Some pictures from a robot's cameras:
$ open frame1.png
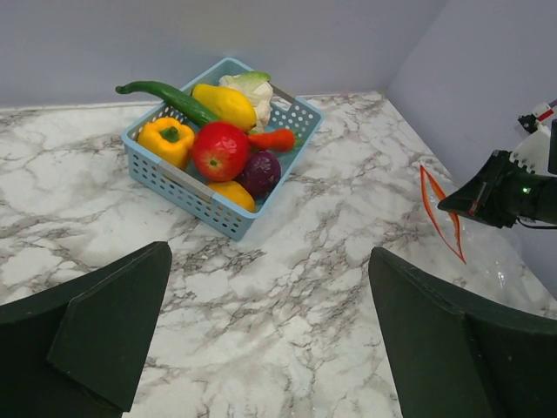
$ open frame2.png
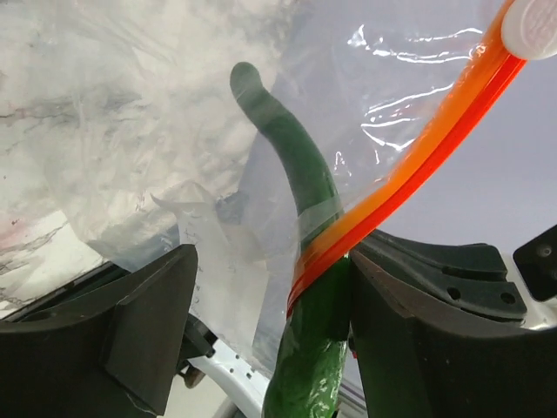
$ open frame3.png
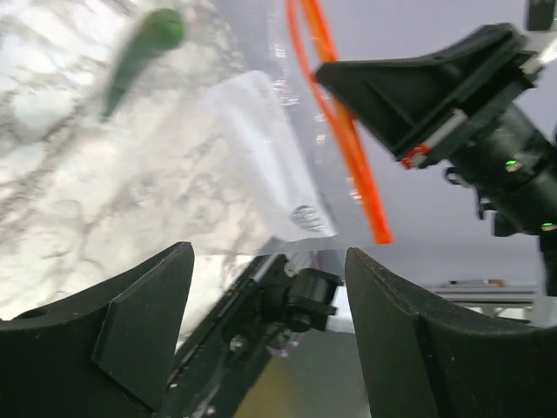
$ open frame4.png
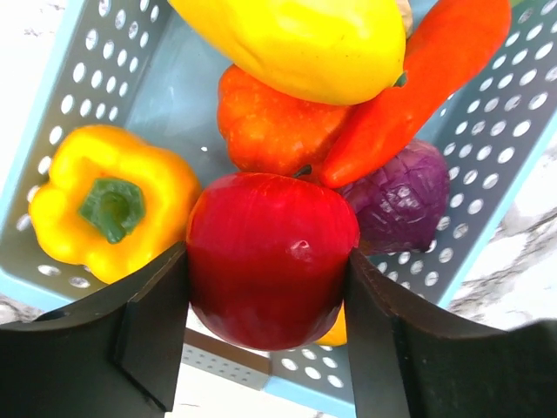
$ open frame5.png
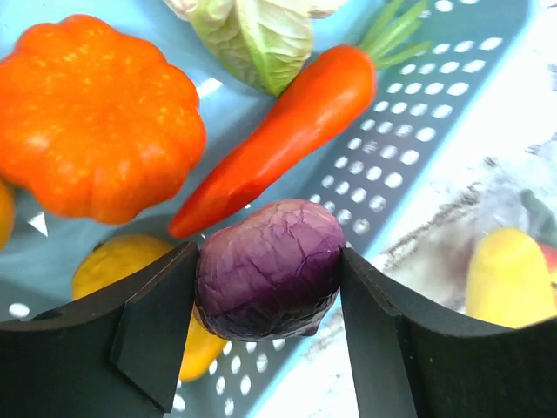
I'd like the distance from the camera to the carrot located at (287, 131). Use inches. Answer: approx. 7.1 in
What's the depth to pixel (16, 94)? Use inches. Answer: approx. 4.4 in
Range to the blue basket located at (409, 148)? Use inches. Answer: approx. 7.0 in
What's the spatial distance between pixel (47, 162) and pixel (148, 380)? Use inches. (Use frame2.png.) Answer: approx. 10.0 in
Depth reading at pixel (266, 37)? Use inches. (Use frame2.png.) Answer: approx. 19.0 in
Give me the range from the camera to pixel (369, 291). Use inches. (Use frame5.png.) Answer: approx. 3.8 in
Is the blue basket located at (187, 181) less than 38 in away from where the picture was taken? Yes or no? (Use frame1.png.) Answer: yes
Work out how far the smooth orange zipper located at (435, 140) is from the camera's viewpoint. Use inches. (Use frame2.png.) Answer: approx. 4.1 in
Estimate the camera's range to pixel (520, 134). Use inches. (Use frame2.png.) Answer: approx. 19.6 in
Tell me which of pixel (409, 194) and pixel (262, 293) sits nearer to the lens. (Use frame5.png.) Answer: pixel (262, 293)
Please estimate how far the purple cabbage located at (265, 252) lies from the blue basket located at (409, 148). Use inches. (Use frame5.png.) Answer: approx. 4.0 in
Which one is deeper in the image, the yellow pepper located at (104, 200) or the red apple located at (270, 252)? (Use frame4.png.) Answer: the yellow pepper
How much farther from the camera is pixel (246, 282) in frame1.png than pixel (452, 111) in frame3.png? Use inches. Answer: 10.2 in
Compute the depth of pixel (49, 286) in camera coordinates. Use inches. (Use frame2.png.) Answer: approx. 13.8 in
